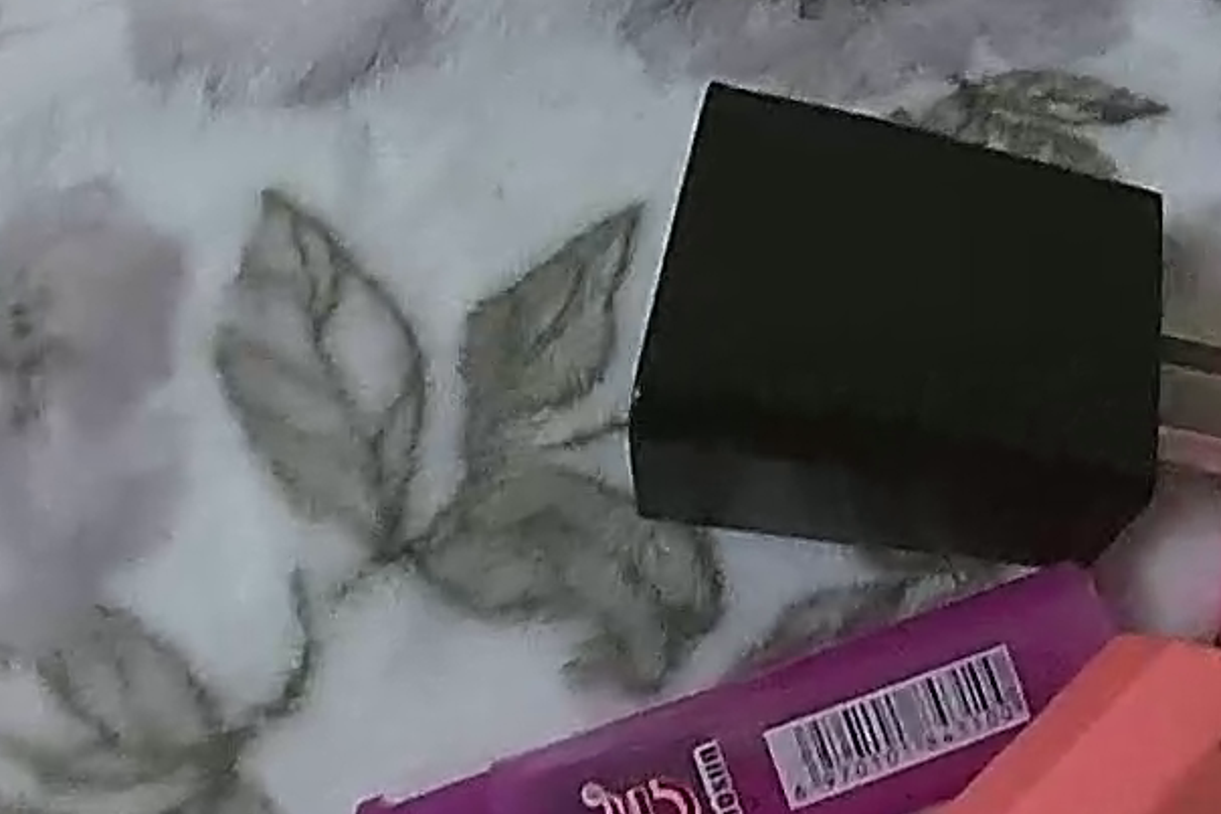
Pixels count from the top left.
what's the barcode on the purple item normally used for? it's scanned to identify the product, like at a checkout.
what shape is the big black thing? it's a boxy block with flat sides and straight edges.
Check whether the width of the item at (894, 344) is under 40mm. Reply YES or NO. NO.
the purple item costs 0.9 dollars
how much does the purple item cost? it costs 0.9 dollars.
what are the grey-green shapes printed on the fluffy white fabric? leaves
